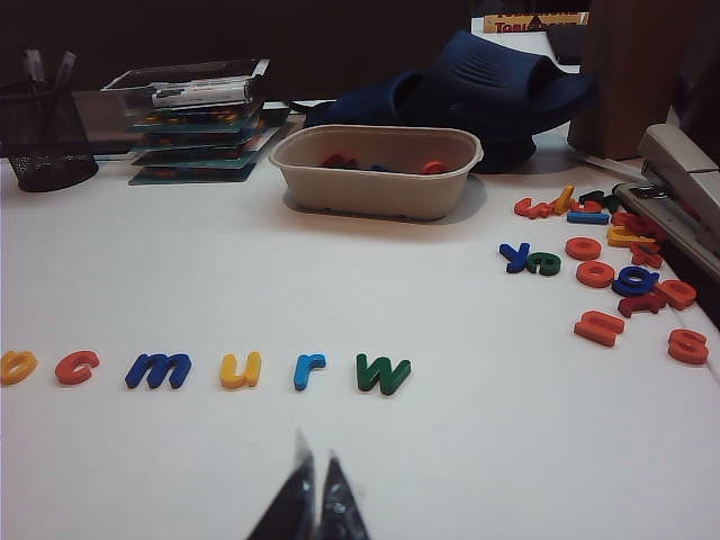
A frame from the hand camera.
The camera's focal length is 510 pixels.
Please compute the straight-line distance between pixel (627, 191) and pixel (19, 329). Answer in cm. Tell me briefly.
Going straight from pixel (627, 191) to pixel (19, 329) covers 48.5 centimetres.

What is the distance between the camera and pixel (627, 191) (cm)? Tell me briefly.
Pixel (627, 191) has a depth from the camera of 44.4 centimetres.

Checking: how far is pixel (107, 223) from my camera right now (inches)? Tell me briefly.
The distance between the lens and pixel (107, 223) is 18.9 inches.

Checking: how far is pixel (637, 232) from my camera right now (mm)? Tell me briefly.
In camera coordinates, pixel (637, 232) has a depth of 399 millimetres.

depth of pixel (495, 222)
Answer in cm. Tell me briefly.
From where the picture was taken, pixel (495, 222) is about 43.7 centimetres away.

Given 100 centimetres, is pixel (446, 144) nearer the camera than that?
yep

